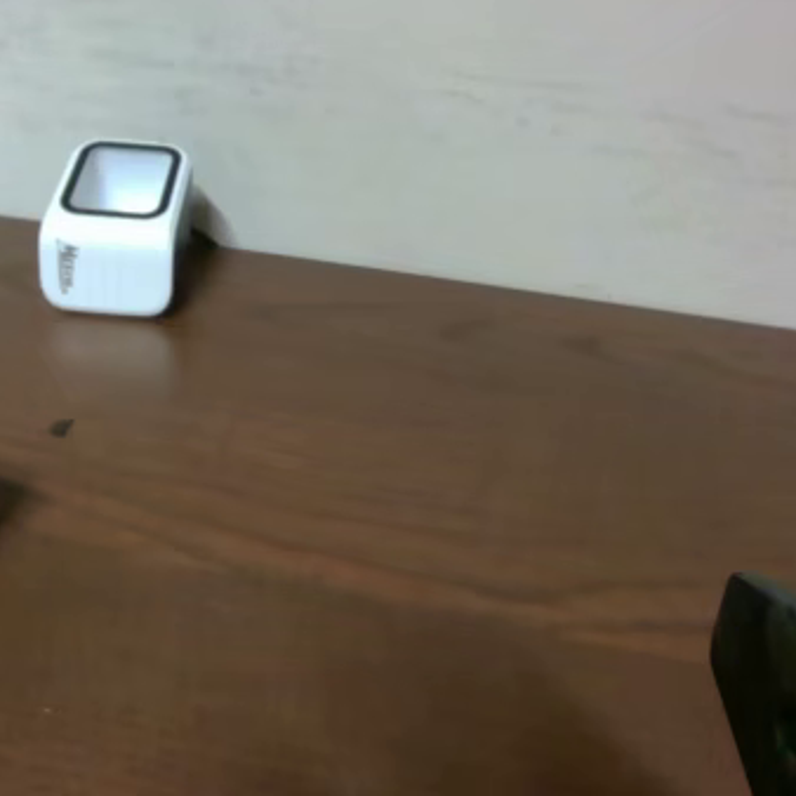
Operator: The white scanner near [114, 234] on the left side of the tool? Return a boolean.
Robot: true
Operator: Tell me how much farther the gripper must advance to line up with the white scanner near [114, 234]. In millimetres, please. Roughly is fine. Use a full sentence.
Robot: Moving straight along its axis, the tool tip reaches the level of the white scanner near [114, 234] after 403 millimetres.
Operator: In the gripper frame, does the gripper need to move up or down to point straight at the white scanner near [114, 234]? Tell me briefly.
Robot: Go down.
